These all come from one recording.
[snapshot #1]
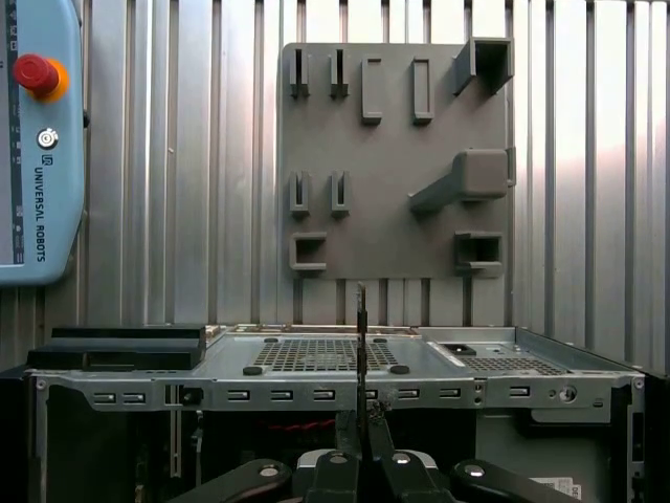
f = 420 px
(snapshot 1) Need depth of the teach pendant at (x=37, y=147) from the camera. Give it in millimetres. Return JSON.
{"answer_mm": 343}
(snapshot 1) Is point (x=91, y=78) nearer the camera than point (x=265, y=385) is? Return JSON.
{"answer": false}
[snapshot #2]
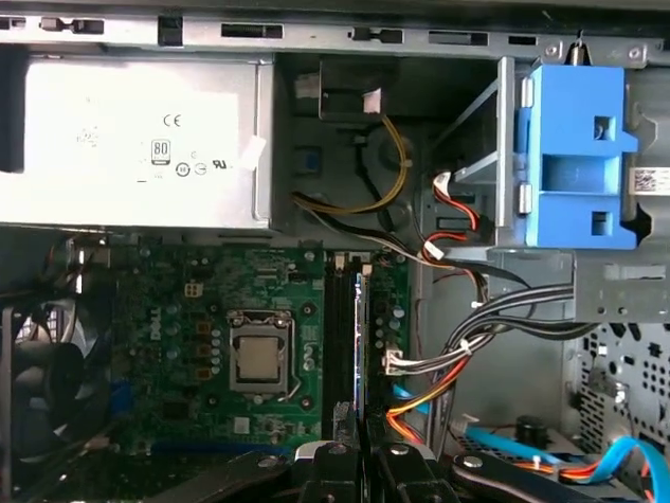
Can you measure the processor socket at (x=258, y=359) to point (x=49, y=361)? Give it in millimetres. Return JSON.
{"answer_mm": 144}
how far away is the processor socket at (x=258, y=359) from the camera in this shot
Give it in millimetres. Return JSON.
{"answer_mm": 329}
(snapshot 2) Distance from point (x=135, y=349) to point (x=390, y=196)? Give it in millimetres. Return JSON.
{"answer_mm": 233}
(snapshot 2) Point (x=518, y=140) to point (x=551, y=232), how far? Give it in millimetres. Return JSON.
{"answer_mm": 45}
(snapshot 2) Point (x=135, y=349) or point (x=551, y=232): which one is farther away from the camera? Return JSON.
{"answer": "point (x=135, y=349)"}
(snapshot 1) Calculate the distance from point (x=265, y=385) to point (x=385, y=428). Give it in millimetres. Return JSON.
{"answer_mm": 93}
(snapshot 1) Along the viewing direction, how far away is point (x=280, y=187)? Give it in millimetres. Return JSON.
{"answer_mm": 380}
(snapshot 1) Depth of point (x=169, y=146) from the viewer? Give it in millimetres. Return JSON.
{"answer_mm": 380}
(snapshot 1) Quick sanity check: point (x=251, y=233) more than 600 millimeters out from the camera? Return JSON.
{"answer": false}
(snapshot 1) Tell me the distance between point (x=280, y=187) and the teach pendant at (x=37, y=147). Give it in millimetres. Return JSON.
{"answer_mm": 205}
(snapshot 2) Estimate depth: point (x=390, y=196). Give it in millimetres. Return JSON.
{"answer_mm": 302}
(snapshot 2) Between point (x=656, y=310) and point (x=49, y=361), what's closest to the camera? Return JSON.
{"answer": "point (x=656, y=310)"}
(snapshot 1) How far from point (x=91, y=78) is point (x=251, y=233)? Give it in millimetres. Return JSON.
{"answer_mm": 204}
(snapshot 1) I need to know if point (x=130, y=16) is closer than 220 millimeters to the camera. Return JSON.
{"answer": false}
